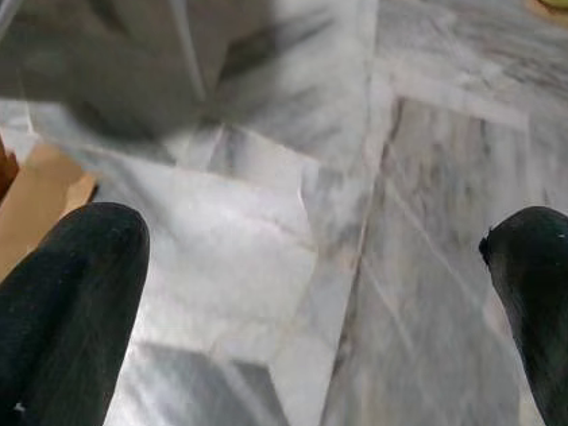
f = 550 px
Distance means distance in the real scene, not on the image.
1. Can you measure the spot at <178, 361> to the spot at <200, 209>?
26.0 cm.
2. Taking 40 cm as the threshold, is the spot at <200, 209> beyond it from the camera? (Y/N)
Y.
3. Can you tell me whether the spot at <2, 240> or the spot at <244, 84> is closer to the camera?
The spot at <2, 240>.
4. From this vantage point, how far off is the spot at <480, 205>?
106.5 cm.
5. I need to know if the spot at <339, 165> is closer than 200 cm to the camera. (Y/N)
Y.
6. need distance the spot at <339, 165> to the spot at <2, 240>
59.0 cm.
